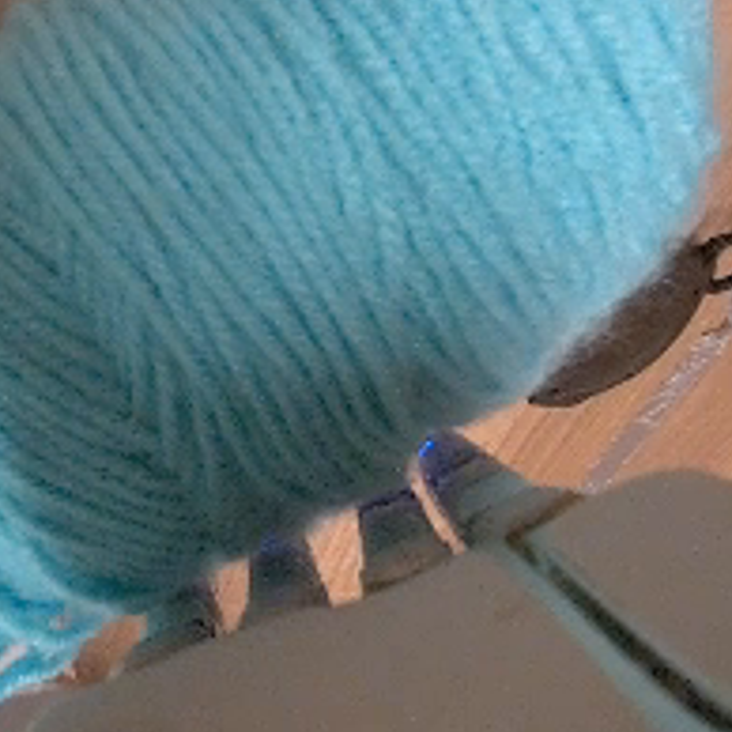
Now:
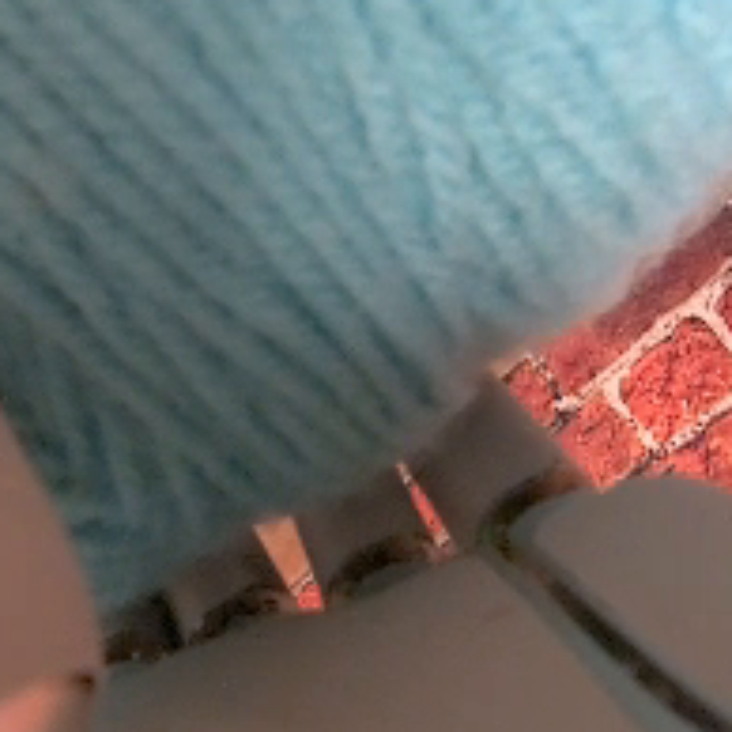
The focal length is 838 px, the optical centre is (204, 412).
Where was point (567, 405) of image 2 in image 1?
out of view
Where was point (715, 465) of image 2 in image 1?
out of view
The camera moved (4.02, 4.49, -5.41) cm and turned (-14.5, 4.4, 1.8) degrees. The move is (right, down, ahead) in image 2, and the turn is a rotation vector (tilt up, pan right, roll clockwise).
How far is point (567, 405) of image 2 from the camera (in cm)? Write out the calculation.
Match in image 1: out of view, so can't triangulate
Estimated depth: about 71.2 cm
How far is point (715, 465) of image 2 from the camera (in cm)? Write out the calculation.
Match in image 1: out of view, so can't triangulate
Estimated depth: about 61.0 cm
